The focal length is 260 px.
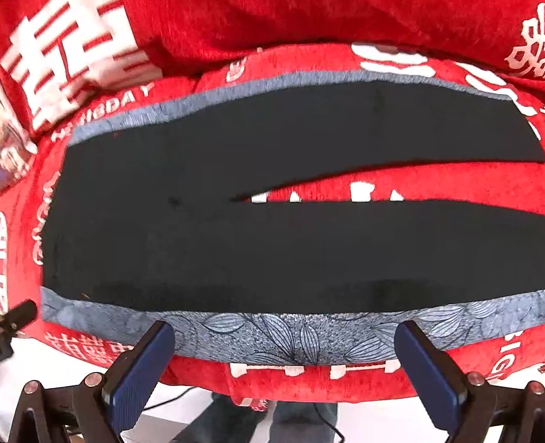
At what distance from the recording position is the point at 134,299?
27.5 cm

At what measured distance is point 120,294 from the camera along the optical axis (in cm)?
27.9

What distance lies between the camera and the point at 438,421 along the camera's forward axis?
5.5 centimetres

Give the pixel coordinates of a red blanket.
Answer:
(290, 10)

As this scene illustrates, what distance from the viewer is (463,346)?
0.205 metres

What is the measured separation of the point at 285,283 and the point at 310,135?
16.3cm

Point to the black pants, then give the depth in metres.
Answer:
(304,249), 0.251 metres

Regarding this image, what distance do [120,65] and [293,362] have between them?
52.5 centimetres

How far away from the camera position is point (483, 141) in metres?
0.242

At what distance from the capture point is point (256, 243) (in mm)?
263

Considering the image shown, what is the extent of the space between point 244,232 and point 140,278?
0.460 feet

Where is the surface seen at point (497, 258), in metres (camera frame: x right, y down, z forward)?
(0.242, 0.033, 0.202)

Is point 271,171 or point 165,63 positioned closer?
point 271,171

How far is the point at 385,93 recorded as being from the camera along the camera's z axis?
11.25 inches

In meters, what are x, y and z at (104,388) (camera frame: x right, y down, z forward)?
(-0.056, 0.052, 0.059)

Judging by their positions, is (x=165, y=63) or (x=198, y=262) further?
(x=165, y=63)

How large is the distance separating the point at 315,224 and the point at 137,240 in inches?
8.45

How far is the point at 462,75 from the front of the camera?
290mm

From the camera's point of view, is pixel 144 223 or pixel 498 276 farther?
pixel 144 223
